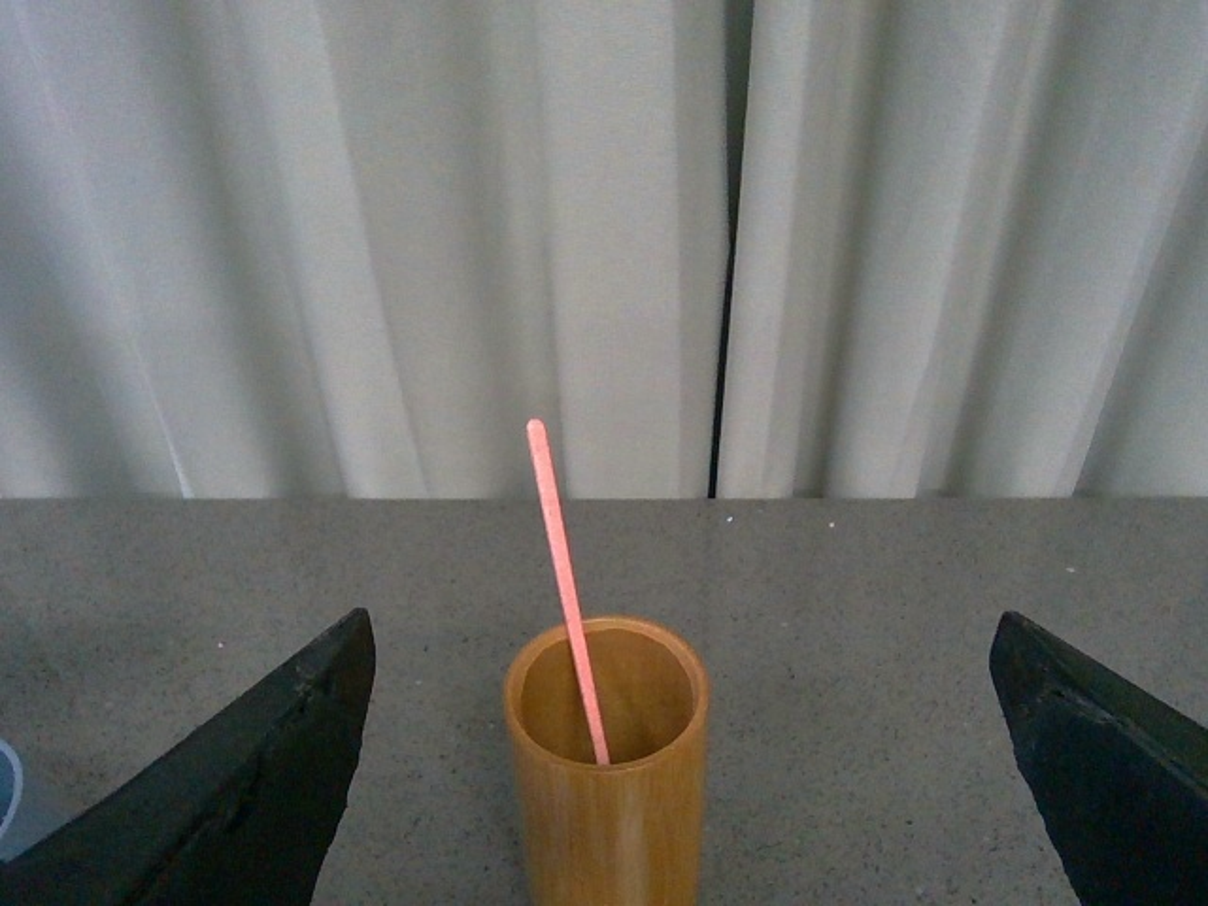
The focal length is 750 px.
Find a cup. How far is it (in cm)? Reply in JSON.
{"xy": [610, 829], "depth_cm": 26.9}
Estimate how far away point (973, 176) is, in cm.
49.5
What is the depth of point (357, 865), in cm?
36.4
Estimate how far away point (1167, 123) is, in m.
0.479
